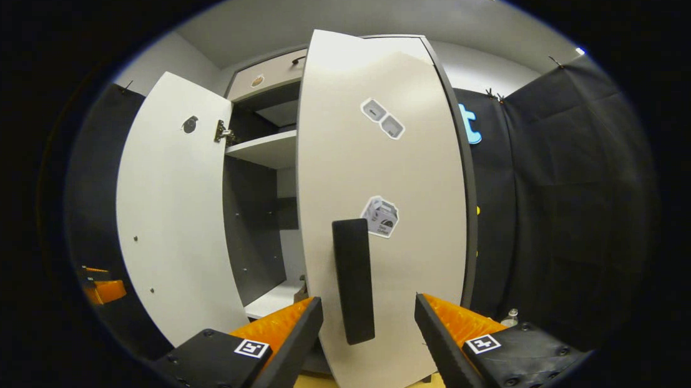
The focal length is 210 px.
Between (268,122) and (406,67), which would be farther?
(268,122)

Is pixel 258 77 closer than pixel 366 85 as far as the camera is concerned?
No

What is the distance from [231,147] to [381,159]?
1.172 feet

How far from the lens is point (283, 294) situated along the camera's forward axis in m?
0.51

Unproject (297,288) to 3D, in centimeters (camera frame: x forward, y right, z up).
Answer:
(55.6, -15.9, -33.4)

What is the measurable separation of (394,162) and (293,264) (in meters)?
0.56

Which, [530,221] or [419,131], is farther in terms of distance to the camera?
[530,221]

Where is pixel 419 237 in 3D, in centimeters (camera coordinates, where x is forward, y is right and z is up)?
(26.8, 10.7, -7.0)

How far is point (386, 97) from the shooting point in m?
0.28

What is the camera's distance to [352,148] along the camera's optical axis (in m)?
0.26

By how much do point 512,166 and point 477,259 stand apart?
0.65m

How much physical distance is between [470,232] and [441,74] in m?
0.36

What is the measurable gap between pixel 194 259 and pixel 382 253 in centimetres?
34.0

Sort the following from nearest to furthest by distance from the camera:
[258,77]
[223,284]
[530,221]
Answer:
[223,284]
[258,77]
[530,221]

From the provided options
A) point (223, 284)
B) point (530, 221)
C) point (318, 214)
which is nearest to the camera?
point (318, 214)

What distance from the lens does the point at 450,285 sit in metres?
0.27

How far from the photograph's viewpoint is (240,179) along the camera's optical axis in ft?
1.55

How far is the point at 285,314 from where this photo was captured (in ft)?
0.34

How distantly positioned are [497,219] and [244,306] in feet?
3.85

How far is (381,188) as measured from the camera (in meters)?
0.26

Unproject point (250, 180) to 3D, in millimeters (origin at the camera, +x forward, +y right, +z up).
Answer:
(519, -267, 47)

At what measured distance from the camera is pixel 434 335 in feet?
0.25

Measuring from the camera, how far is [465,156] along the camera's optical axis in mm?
291
